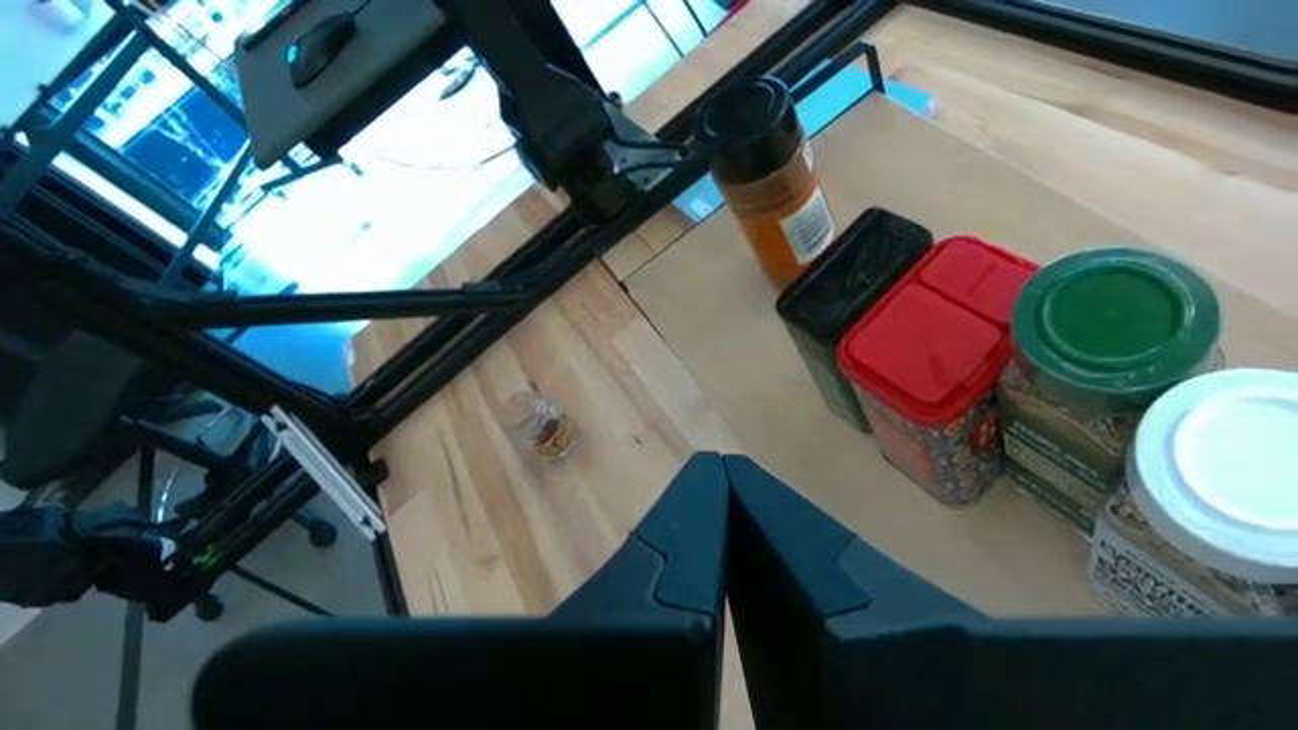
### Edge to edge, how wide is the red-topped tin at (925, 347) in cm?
5.0

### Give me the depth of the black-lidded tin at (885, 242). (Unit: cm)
24.5

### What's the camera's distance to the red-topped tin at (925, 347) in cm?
21.5

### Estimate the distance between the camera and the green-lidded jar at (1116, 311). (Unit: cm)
16.8

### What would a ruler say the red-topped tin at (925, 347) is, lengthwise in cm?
9.0

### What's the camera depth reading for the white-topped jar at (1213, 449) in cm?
14.4

